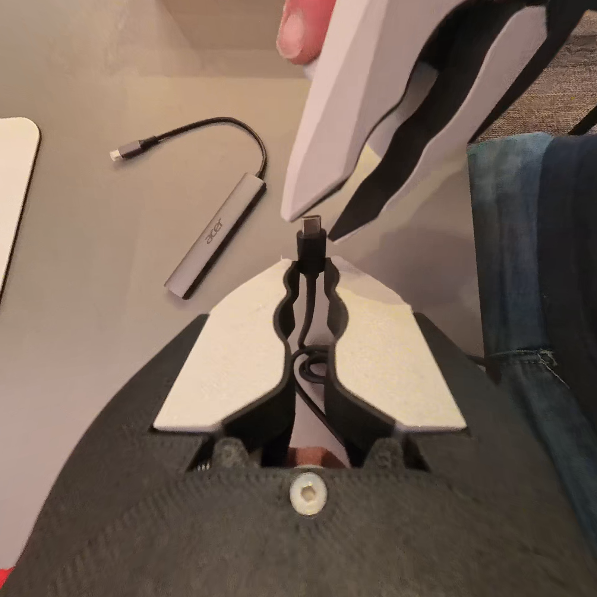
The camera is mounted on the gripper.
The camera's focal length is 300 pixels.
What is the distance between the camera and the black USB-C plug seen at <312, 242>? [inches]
That's 5.0 in.
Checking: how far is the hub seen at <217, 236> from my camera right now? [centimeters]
It's 25.5 cm away.
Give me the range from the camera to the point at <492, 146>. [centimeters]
Around 29.7 cm.
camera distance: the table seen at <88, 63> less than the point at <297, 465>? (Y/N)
N
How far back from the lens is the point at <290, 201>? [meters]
Its depth is about 0.100 m.
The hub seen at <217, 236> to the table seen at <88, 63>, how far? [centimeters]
Roughly 26.7 cm in a straight line.
